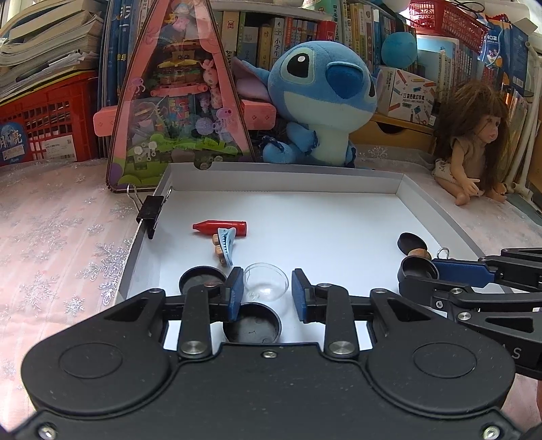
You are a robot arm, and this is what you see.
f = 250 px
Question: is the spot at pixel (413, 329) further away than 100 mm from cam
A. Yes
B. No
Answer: B. No

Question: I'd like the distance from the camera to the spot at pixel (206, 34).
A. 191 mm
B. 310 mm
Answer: A. 191 mm

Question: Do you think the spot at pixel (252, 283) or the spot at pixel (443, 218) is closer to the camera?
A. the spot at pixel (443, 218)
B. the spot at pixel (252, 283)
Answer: B. the spot at pixel (252, 283)

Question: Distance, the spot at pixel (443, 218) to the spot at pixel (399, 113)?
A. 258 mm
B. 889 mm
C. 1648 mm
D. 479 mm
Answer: A. 258 mm

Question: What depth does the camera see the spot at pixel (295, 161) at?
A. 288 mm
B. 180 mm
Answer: A. 288 mm

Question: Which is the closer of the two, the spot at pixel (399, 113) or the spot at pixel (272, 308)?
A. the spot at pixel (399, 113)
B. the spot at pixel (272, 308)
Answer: B. the spot at pixel (272, 308)

